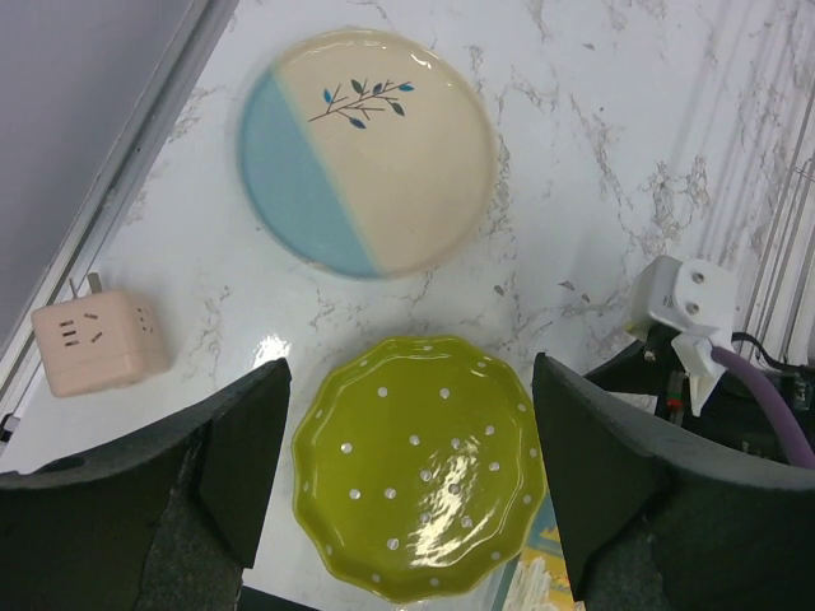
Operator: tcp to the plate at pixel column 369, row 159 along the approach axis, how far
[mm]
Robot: 270 millimetres
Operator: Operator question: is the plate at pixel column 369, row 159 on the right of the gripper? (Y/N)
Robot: N
